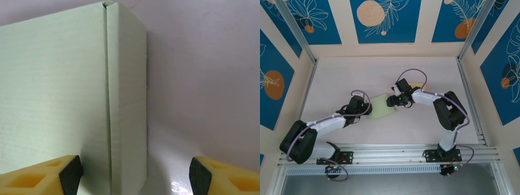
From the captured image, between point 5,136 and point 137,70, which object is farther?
point 5,136

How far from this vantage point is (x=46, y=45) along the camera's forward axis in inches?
3.91

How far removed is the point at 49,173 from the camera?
7.0 centimetres

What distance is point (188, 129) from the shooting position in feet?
0.347

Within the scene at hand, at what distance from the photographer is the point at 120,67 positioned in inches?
3.26

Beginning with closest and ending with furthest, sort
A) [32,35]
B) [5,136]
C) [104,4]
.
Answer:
[104,4] < [32,35] < [5,136]

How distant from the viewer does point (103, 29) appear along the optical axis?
82mm

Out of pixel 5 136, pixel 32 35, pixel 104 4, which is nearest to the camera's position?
pixel 104 4

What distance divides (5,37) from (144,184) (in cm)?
13.5

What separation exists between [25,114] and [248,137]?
0.134 m

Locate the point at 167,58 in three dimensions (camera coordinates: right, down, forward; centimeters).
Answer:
(2.3, -2.4, 10.9)

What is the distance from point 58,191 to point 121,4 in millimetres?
85

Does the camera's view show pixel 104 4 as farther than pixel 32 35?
No

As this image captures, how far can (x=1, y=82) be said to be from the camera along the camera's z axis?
124mm

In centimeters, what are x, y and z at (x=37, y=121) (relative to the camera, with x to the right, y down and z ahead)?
(-5.8, 1.5, 11.0)

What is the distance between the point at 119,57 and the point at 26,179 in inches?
2.55

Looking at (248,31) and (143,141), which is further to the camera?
(143,141)

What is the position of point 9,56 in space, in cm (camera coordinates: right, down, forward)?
(-7.9, -2.7, 11.6)

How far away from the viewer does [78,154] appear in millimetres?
97

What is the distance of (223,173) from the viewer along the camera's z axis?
69 mm

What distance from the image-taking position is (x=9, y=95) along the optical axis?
12.1 centimetres

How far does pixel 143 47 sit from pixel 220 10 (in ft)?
0.151
